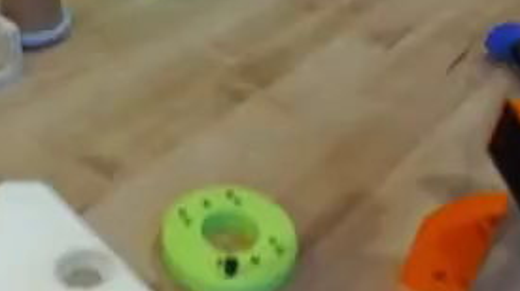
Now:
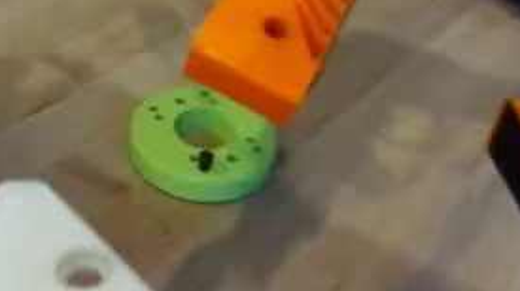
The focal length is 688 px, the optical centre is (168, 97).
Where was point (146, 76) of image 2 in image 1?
[174, 175]
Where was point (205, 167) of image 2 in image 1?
[230, 271]
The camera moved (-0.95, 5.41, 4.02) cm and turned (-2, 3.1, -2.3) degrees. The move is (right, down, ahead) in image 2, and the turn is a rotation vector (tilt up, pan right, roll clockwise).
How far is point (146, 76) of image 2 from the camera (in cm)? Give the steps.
Same point in image 1: (174, 175)
Lens distortion: small
Without the rotation = (174, 175) rotated by (2, -3.1, 2.3) degrees = (134, 150)
Shift in y = 150 - 76 = 74 px
Pixels from centre = 150 - 97 = 53 px
Depth = (focal length × move down - pixels from centre × move ahead) / shift = (688 × 5.41 - 53 × 4.02) / 74 = (3722.08 - 213.06) / 74 = 3509.02 / 74 = 47.4 cm
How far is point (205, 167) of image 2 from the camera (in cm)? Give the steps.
Same point in image 1: (230, 271)
Lens distortion: small
Without the rotation = (230, 271) rotated by (2, -3.1, 2.3) degrees = (186, 247)
Shift in y = 247 - 167 = 80 px
Pixels from centre = 247 - 97 = 150 px
Depth = (focal length × move down - pixels from centre × move ahead) / shift = (688 × 5.41 - 150 × 4.02) / 80 = (3722.08 - 603) / 80 = 3119.08 / 80 = 39.0 cm
